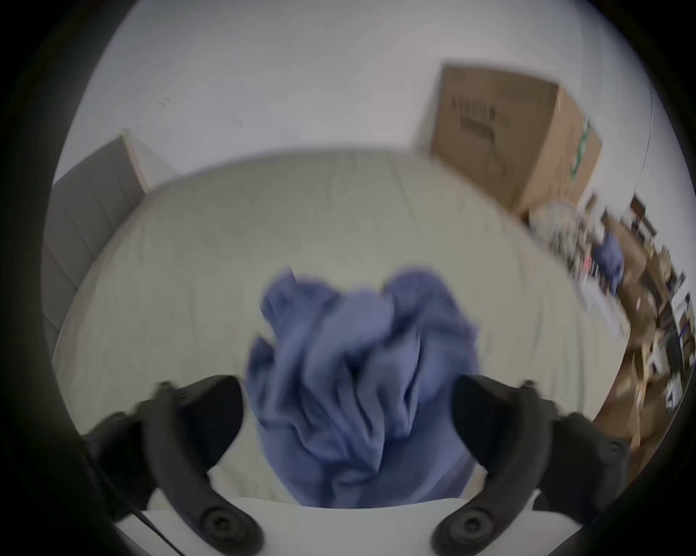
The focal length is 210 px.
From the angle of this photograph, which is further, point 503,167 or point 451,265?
point 503,167

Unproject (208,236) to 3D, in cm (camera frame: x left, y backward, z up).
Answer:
(30.7, -37.6, 9.1)

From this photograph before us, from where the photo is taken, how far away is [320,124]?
727 millimetres

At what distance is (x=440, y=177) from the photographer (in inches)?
25.66

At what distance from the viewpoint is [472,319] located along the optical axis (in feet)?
0.941

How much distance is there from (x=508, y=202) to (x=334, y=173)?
590mm

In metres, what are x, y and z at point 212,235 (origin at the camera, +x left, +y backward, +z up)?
(0.299, -0.380, 0.094)

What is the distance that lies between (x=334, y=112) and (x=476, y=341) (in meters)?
0.953

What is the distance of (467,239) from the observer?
41.6 cm

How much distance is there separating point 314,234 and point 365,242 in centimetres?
10.0

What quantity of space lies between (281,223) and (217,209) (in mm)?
219

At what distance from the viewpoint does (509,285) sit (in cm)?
33.9

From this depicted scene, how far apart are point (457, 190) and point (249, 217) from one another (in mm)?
639

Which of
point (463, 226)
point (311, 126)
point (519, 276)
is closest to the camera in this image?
point (519, 276)

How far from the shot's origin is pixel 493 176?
1.834 feet

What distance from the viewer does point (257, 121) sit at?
650mm

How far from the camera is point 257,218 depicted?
0.420m

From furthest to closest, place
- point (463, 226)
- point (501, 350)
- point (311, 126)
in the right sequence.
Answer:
1. point (311, 126)
2. point (463, 226)
3. point (501, 350)

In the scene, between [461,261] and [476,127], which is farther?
[476,127]

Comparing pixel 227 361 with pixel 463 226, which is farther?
pixel 463 226

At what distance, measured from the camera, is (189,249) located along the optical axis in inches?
13.81

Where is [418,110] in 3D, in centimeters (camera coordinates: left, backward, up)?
(-33.1, -72.1, 79.4)

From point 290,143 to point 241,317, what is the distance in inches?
32.85
